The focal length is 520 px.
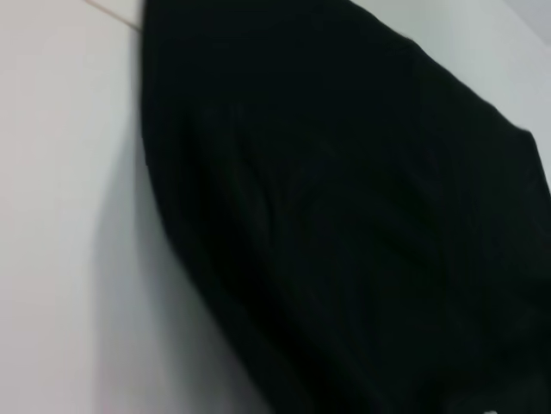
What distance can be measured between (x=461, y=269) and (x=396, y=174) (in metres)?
0.085

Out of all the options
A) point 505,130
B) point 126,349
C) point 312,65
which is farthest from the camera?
point 505,130

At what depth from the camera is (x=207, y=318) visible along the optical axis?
0.230 m

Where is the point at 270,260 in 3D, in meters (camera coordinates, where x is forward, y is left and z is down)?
(0.254, -0.001, 0.024)

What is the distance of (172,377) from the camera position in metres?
0.206

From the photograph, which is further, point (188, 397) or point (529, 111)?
point (529, 111)

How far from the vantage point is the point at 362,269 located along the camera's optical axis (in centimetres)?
31.4

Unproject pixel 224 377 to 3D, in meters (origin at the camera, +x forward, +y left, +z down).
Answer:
(0.222, 0.019, 0.070)

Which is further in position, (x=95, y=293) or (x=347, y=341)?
(x=347, y=341)

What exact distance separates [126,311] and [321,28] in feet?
0.955

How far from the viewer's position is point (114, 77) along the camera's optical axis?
0.840 ft

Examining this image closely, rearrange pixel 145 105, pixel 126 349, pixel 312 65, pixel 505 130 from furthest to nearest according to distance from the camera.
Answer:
pixel 505 130
pixel 312 65
pixel 145 105
pixel 126 349

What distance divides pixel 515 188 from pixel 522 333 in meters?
0.182

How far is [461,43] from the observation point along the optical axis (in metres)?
0.639

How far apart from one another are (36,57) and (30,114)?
3.2 cm

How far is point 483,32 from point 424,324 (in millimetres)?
541

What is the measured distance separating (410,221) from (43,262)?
0.255 meters

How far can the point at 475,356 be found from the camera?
13.84 inches

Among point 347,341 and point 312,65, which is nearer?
point 347,341

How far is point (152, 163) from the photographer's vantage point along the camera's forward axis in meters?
0.246

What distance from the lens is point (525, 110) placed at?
2.268 feet

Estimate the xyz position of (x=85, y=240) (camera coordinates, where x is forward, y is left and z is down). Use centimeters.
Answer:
(20.8, 7.3, 1.2)

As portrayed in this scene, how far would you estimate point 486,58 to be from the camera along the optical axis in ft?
2.231
